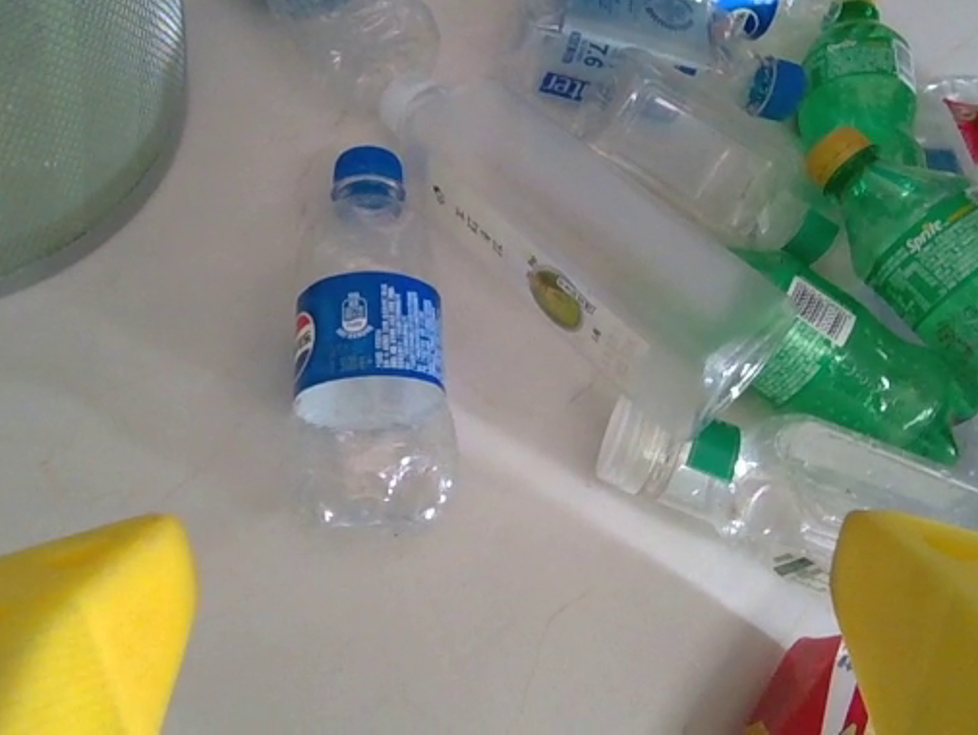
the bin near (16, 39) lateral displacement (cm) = left: 13.7
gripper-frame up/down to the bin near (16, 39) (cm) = up: 3.9
